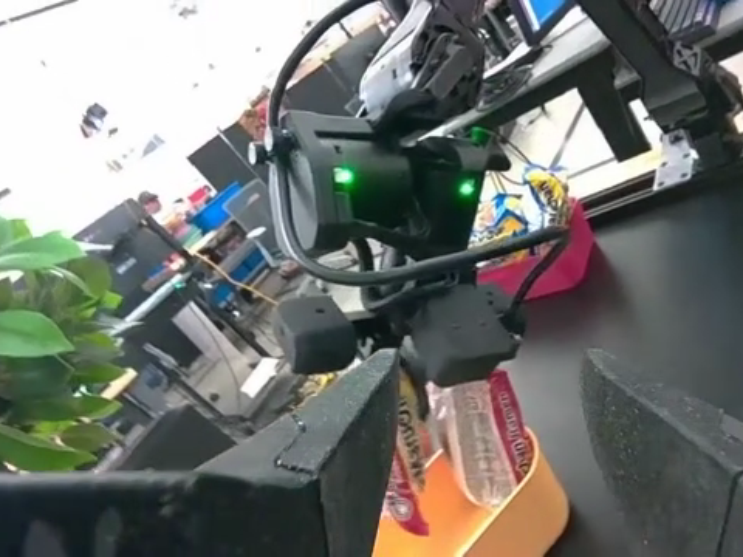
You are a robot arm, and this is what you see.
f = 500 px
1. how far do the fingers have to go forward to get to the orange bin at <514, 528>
0.180m
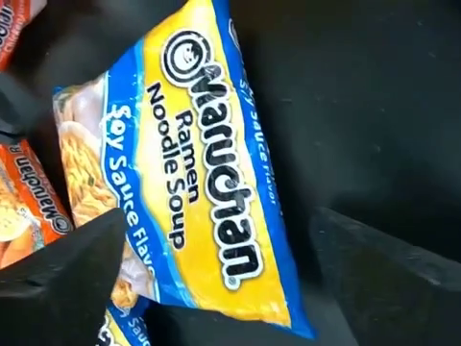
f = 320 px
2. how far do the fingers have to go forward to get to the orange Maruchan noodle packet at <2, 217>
0.082m
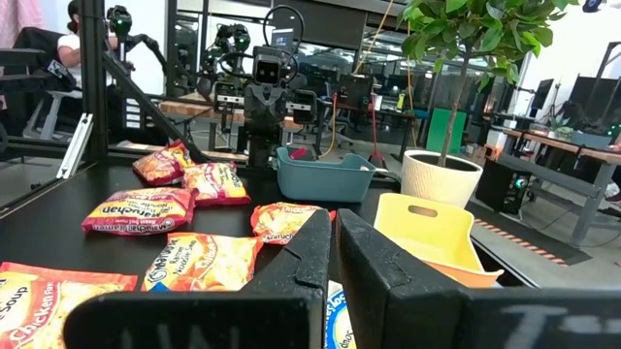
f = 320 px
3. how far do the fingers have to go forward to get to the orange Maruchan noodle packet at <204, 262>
0.185m
